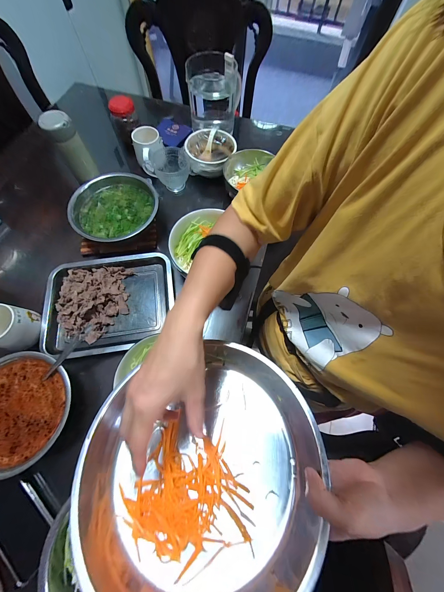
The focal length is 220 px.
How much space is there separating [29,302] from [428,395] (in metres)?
2.145

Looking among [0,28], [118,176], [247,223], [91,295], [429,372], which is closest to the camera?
[429,372]

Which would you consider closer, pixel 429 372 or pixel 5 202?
pixel 429 372

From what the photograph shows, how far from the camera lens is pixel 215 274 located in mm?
267

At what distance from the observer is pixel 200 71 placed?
2.358 ft

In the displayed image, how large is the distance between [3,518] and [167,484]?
386mm

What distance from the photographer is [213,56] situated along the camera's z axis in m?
0.656

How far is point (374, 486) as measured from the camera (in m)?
0.230

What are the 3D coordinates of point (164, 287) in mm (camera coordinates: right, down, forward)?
(-147, -21, 555)

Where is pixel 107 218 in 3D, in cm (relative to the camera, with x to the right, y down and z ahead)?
(-30.4, -20.6, 58.1)

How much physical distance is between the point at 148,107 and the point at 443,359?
55.33 inches

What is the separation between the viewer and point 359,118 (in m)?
0.181

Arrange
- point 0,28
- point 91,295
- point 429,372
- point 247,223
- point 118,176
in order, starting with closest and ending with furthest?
point 429,372 → point 247,223 → point 91,295 → point 118,176 → point 0,28

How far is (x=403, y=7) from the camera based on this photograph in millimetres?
1043

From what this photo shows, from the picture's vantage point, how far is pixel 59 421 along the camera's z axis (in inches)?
16.24

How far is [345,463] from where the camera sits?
0.845 feet

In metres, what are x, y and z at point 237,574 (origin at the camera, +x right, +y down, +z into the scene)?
(0.016, 0.286, 0.223)

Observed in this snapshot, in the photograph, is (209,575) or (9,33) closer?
(209,575)

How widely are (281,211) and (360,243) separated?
97mm

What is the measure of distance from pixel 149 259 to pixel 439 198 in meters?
0.539

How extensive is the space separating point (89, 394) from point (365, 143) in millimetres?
691

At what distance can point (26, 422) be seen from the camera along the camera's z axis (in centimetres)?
41.1

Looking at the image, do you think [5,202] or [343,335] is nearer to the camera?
[343,335]
